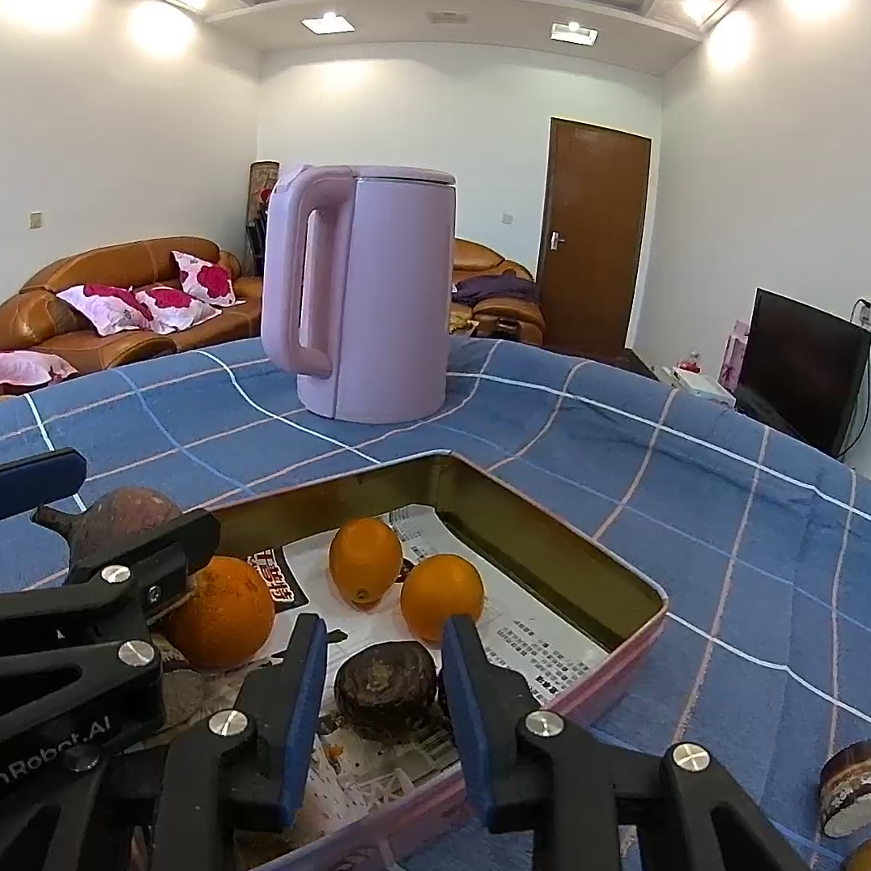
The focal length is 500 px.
Set the gripper width for the small yellow fruit located at column 363, row 550: how wide is it? 3 cm
If I'm looking through this camera, how far away is the small yellow fruit located at column 363, row 550? 22 cm
How far from the camera would you say the pink kettle located at column 358, row 243 is? 34 cm
Estimate how far the brown-yellow round fruit located at column 443, row 586 lies from the pink kettle located at column 358, row 243 in the physical scene. 27 cm
